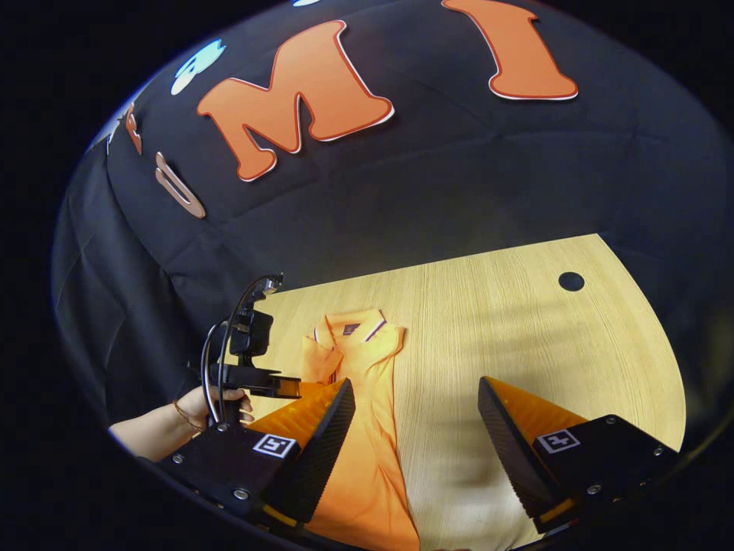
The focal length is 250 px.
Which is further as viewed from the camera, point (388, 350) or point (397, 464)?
point (388, 350)

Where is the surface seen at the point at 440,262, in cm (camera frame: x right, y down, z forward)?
(17.1, -3.4, 55.9)

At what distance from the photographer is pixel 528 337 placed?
0.31 metres

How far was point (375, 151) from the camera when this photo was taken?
1.225ft

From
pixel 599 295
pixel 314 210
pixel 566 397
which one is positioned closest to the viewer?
pixel 566 397

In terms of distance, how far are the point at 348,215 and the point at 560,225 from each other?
46.1cm

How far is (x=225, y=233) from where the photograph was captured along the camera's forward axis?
62.7 cm

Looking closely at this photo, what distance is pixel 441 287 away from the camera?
49.6cm

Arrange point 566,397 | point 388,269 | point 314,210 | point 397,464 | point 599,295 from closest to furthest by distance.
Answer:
point 566,397
point 397,464
point 599,295
point 314,210
point 388,269

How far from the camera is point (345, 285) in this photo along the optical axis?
0.66m

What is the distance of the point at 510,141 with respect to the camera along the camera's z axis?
0.966 ft

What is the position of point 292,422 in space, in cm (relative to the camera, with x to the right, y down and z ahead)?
(-3.9, 7.7, 9.3)

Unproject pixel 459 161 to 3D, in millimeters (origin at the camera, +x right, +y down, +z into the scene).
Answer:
(148, -224, 355)

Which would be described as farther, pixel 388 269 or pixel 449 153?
pixel 388 269

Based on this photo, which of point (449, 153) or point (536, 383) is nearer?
point (536, 383)

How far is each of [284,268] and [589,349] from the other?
0.75 metres

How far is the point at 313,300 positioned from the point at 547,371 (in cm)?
58.1

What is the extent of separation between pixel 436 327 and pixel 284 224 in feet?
1.41

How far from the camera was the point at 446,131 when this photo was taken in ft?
1.03

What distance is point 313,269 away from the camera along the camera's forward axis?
0.67 meters

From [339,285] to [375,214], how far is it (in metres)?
0.27

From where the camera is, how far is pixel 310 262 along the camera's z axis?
65.2 cm

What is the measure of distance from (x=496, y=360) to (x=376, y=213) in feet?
1.25
